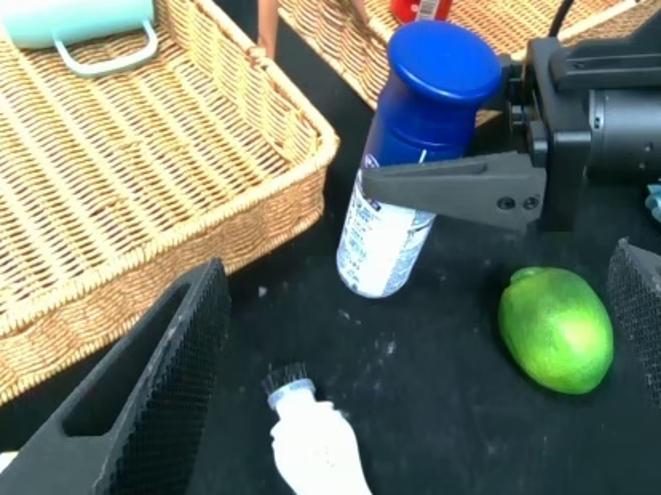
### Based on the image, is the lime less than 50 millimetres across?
Nope

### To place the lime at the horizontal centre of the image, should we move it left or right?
left

